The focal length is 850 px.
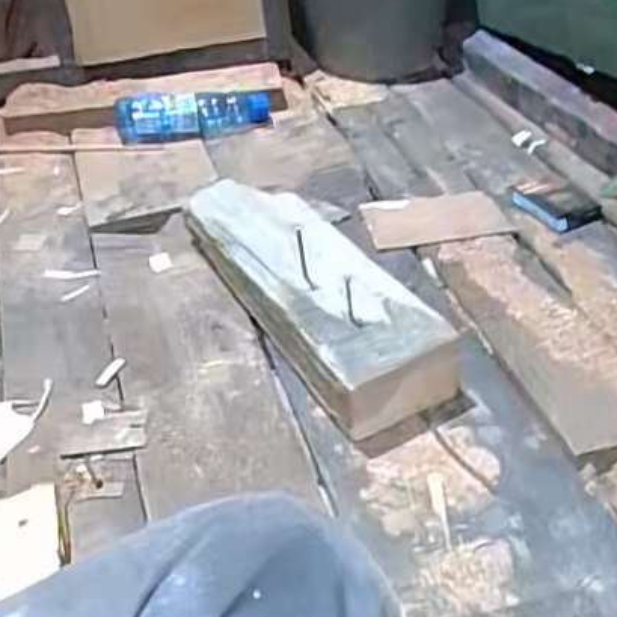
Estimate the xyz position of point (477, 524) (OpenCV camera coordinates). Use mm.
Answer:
(128, 163, 644)

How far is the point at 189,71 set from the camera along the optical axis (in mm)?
1382

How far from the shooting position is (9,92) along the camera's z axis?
4.460 feet

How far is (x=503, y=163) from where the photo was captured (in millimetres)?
1116

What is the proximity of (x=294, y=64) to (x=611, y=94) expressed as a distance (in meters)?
0.56

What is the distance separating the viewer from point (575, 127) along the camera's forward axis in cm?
109.7

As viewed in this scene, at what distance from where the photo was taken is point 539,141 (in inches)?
44.04

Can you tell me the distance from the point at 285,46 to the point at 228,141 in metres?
0.25

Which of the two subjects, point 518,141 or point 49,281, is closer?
point 49,281

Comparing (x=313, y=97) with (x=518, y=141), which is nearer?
(x=518, y=141)

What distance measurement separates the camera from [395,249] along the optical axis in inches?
37.74

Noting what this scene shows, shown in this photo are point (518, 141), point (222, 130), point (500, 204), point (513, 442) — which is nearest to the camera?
point (513, 442)

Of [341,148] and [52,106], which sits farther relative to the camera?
[52,106]

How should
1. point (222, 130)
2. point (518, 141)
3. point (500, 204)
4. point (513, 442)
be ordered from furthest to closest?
1. point (222, 130)
2. point (518, 141)
3. point (500, 204)
4. point (513, 442)

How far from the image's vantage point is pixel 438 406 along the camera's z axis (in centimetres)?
74.0

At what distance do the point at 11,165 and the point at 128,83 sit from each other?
0.22 meters

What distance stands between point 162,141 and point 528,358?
28.97 inches

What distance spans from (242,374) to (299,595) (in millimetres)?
496

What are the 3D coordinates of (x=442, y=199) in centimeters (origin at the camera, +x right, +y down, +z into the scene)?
(16.0, -13.0, 101.3)

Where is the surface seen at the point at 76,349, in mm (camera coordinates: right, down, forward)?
(-238, 42, 879)

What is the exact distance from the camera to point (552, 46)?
3.557 ft

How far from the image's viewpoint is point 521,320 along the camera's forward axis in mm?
828

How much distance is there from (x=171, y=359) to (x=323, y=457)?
0.712 ft
